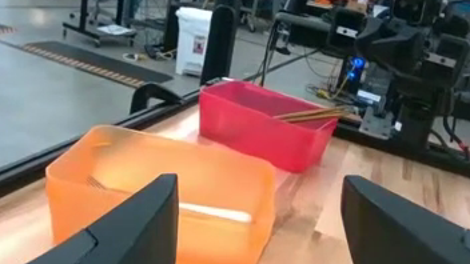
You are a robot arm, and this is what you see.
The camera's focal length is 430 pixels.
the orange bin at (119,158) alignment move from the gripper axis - left: 11.7 centimetres, down: 13.6 centimetres
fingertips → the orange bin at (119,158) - 35.6 centimetres
